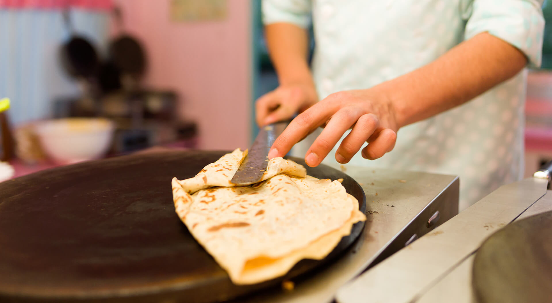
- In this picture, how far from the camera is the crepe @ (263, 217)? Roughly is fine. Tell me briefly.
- Looks like 577 millimeters.
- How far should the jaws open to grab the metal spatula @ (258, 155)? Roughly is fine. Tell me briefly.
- About 32 millimeters across.
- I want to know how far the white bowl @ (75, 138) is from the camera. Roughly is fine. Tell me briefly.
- 1456 millimeters.
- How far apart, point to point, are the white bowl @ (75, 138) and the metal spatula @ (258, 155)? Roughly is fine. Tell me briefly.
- I'd say 899 millimeters.
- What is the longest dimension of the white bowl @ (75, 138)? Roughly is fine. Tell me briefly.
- It's 214 millimeters long.
